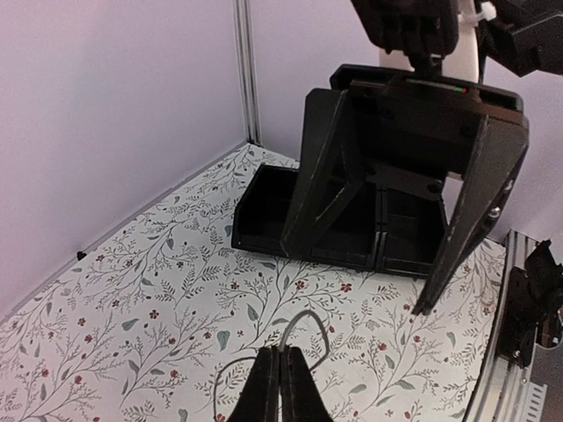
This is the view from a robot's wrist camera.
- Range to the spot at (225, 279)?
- 48.7 centimetres
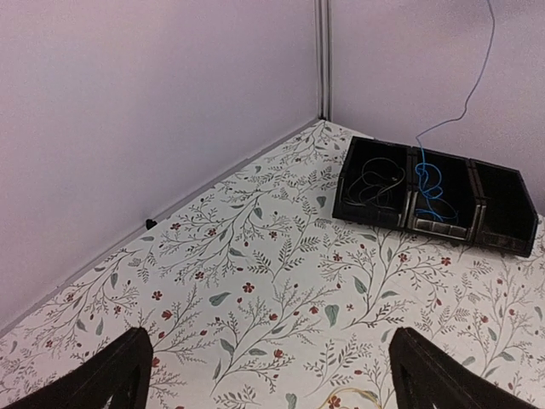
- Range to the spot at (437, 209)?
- 47.6 centimetres
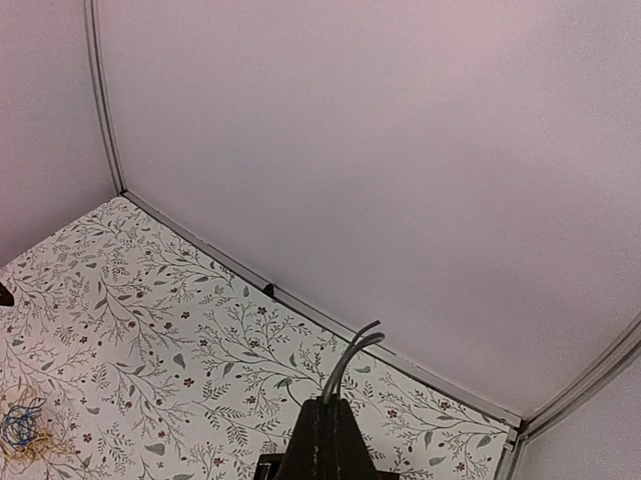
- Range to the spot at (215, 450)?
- 41.1 centimetres
